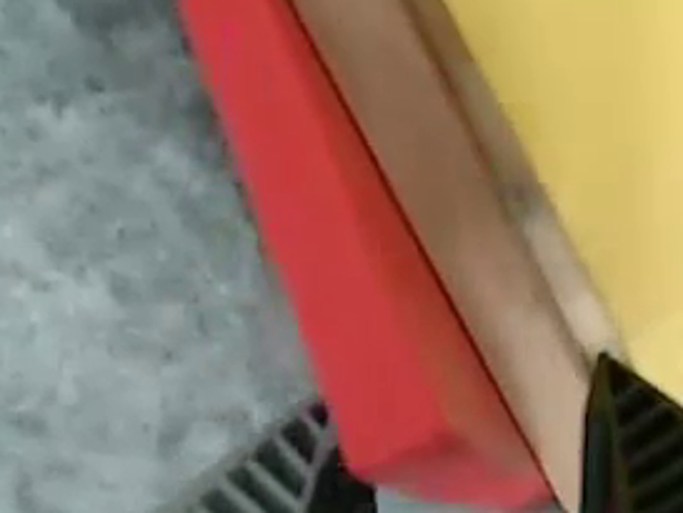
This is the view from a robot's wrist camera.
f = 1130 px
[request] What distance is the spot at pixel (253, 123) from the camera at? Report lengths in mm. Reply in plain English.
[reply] The spot at pixel (253, 123) lies at roughly 98 mm from the camera.
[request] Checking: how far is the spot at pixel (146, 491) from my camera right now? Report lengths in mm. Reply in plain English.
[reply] From where the picture was taken, the spot at pixel (146, 491) is about 142 mm away.
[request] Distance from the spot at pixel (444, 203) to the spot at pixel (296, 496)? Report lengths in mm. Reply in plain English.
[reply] The spot at pixel (296, 496) and the spot at pixel (444, 203) are 31 mm apart.
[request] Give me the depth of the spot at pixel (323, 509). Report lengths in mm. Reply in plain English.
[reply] The camera sees the spot at pixel (323, 509) at a depth of 109 mm.
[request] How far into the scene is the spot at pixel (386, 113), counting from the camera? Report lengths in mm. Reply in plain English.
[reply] The camera's distance to the spot at pixel (386, 113) comes out to 107 mm.
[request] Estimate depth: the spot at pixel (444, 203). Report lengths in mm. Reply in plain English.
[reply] The camera is separated from the spot at pixel (444, 203) by 112 mm.
